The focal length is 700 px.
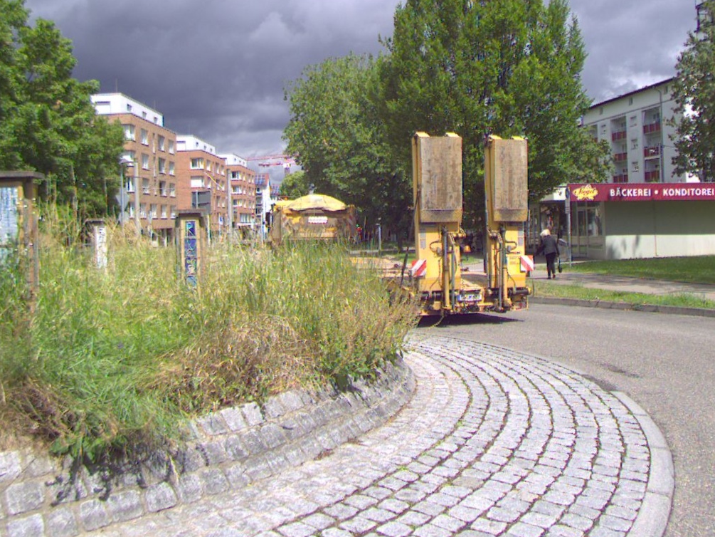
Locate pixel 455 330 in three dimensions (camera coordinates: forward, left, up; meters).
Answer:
(11.18, -1.54, -0.92)

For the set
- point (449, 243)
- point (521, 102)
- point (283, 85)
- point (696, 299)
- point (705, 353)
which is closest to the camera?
point (705, 353)

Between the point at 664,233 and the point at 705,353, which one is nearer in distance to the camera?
the point at 705,353

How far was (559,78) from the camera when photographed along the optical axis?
21.4 metres

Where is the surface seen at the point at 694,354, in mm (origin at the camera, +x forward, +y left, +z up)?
(8865, -4159, -1006)

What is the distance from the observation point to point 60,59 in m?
33.5

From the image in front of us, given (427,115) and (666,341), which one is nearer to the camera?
(666,341)

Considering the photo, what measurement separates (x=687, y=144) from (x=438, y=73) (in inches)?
1245

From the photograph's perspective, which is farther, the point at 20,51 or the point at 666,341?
the point at 20,51

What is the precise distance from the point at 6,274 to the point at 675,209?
3284 centimetres

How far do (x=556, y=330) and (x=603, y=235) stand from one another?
22.9 metres

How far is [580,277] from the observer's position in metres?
20.3

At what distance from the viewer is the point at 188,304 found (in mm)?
4305

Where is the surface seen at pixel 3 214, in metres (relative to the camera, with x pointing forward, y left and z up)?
(5.15, 2.65, 0.39)

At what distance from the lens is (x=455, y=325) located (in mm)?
12236

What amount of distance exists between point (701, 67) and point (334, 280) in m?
42.5

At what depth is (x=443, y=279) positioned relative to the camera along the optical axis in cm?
1268

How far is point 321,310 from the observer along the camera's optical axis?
5.81 metres

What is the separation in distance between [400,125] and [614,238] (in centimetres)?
1644

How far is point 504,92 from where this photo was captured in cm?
1802

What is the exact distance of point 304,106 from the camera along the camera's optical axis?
242 feet

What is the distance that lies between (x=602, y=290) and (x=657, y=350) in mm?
7602

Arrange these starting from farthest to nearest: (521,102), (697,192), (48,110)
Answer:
(697,192)
(48,110)
(521,102)
